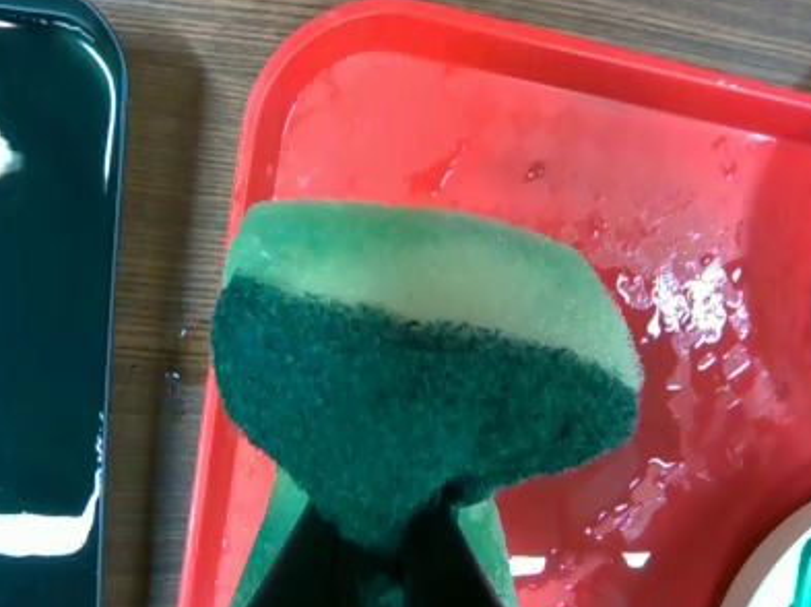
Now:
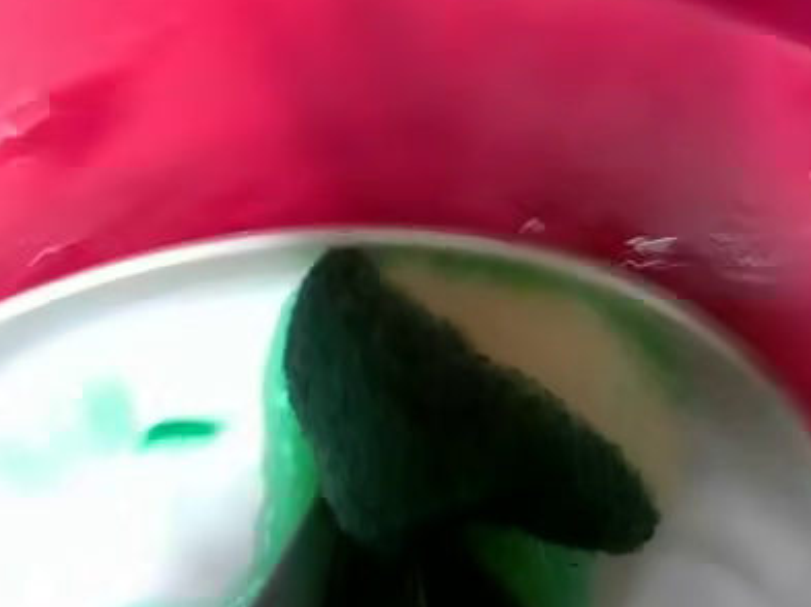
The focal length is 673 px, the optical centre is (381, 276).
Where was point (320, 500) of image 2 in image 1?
on the gripper
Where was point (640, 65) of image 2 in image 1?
[642, 137]
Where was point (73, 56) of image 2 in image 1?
[437, 153]
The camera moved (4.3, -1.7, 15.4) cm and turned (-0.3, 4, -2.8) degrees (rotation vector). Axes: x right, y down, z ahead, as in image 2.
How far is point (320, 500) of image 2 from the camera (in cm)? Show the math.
Match in image 1: it moves with the camera, so can't triangulate
Depth ≈ 8.5 cm
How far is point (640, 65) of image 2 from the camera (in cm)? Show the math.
Match in image 1: (642, 137)
Lens distortion: small
Without the rotation = (642, 137) rotated by (0.3, -4, 2.8) degrees = (596, 148)
Parallax in y = 148 - 65 = 83 px
Pixels from centre = 148 - 276 = -128 px
Depth = (focal length × move down - pixels from centre × move ahead) / parallax = (673 × (-1.7) - (-128) × 15.4) / 83 = (-1144.1 - (-1971.2)) / 83 = 827.1 / 83 = 10.0 cm
